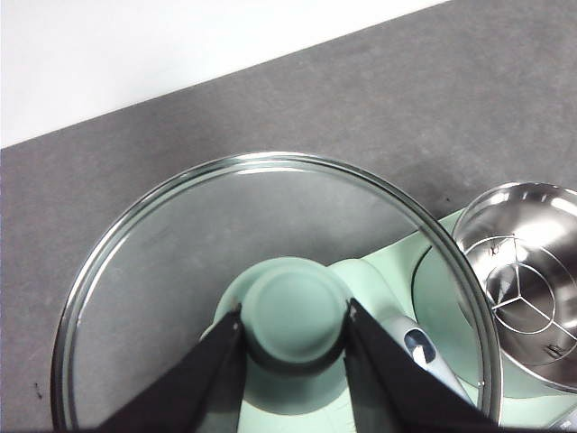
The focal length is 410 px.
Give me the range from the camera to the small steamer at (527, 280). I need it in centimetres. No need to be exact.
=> 37 cm
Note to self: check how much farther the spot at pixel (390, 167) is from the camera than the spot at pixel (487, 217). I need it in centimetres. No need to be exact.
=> 16 cm
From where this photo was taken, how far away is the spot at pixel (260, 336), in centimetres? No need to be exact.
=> 10 cm
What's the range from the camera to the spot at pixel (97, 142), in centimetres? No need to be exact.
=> 49 cm
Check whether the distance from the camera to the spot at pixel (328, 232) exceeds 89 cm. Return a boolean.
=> false
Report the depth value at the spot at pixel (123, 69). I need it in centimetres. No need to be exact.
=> 47 cm
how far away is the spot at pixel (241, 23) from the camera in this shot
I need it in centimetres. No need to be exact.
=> 49 cm
